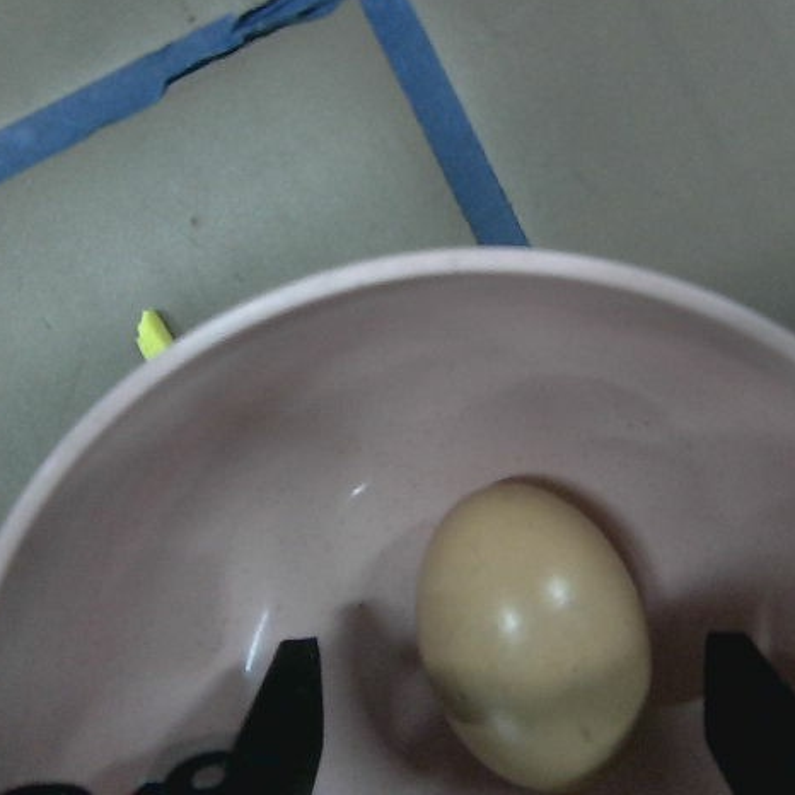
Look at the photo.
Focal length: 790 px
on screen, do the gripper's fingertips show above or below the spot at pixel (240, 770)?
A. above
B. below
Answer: A
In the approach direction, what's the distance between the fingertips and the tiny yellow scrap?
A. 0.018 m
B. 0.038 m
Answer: A
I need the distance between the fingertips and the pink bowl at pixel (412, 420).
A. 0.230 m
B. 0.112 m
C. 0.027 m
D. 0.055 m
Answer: D
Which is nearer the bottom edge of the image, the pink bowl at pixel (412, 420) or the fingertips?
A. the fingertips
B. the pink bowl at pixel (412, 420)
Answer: A
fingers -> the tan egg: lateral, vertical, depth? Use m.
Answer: Right 0.003 m; up 0.012 m; back 0.017 m
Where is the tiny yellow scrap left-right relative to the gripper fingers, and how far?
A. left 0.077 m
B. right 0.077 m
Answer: A
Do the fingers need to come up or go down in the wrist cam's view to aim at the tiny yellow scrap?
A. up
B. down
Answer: A
